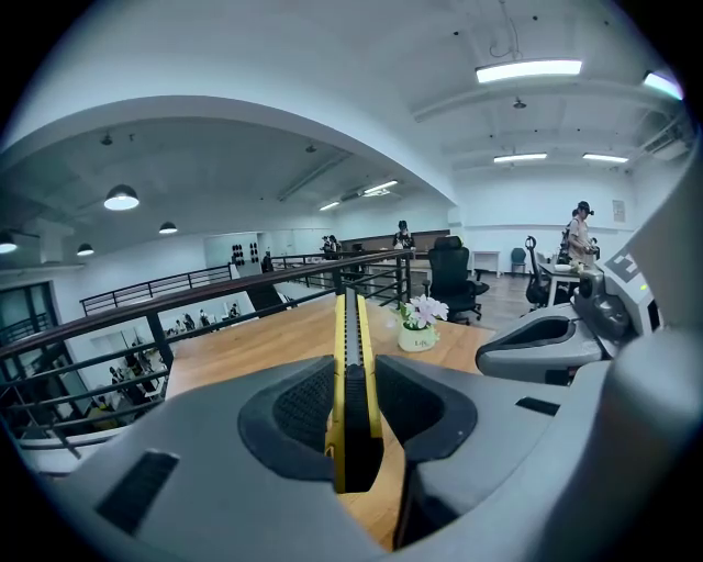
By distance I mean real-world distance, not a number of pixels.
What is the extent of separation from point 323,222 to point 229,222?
10.309 feet

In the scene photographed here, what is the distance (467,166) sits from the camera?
146.79 inches

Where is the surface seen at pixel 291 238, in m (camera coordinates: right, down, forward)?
(-2.125, -1.446, 5.601)

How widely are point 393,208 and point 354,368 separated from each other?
6.063 metres

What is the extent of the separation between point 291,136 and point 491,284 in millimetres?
5346

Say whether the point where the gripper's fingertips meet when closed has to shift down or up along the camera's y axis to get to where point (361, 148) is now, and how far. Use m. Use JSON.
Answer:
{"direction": "up", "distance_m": 1.446}

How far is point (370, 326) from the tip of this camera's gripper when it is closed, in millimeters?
630

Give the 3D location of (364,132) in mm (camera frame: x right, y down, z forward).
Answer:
(131, -1552, 1405)

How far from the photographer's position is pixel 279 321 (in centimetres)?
82.0

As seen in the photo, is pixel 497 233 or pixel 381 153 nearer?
pixel 381 153

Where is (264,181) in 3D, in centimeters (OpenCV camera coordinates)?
(-242.6, -272.1, 390.7)

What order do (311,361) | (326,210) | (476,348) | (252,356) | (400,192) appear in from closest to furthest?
(311,361)
(476,348)
(252,356)
(400,192)
(326,210)

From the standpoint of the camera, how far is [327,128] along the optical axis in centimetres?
111.9

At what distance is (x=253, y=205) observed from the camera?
4.707 meters

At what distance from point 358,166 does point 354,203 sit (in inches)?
69.91

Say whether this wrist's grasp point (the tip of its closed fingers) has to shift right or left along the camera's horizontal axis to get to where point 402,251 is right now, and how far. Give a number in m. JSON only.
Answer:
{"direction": "right", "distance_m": 0.662}

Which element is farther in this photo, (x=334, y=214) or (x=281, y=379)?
(x=334, y=214)

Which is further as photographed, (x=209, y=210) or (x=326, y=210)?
(x=326, y=210)

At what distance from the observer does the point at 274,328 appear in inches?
29.16

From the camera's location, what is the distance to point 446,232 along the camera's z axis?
474.1 cm

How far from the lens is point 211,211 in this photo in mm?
3800

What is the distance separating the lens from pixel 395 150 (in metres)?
1.849

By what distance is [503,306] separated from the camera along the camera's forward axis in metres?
2.170

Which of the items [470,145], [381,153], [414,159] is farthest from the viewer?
[470,145]

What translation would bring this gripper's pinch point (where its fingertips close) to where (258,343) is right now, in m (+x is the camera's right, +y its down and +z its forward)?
(-0.395, 0.212, 0.504)

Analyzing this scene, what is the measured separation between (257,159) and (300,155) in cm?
95.3

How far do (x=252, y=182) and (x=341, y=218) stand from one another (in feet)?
10.286
